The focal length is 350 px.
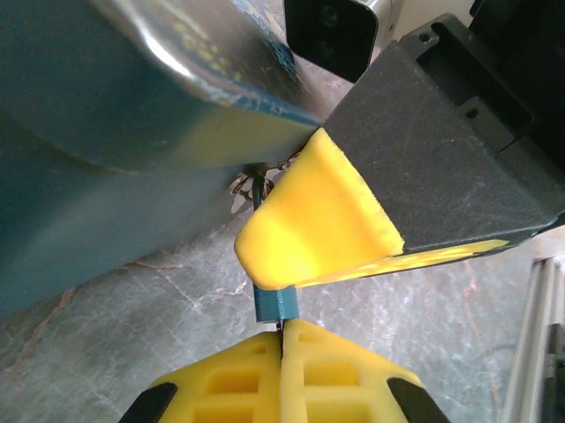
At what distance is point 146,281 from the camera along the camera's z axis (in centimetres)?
15.2

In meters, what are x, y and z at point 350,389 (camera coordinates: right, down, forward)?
(0.013, 0.031, 0.061)

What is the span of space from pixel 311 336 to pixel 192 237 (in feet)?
0.348

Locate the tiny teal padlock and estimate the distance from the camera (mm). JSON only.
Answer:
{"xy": [275, 301], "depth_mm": 88}

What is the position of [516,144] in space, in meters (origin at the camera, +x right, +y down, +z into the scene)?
(0.060, -0.017, 0.086)

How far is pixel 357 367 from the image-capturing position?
0.227 ft

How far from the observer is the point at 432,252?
0.083 metres

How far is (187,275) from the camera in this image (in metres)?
0.165

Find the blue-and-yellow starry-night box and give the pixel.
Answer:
(106, 106)

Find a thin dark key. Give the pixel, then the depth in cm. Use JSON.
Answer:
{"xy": [281, 322], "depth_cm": 9.0}

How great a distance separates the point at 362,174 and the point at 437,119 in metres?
0.023

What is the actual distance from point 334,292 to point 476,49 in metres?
0.161

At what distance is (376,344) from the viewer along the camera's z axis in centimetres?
22.6

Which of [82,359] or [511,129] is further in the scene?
[82,359]

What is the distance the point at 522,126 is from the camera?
0.089 metres

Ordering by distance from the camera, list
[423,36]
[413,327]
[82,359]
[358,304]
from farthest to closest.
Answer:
[413,327], [358,304], [82,359], [423,36]

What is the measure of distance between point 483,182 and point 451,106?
0.021 meters

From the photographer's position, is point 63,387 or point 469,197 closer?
point 469,197

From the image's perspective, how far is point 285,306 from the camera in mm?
89

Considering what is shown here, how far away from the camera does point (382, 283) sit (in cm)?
26.0
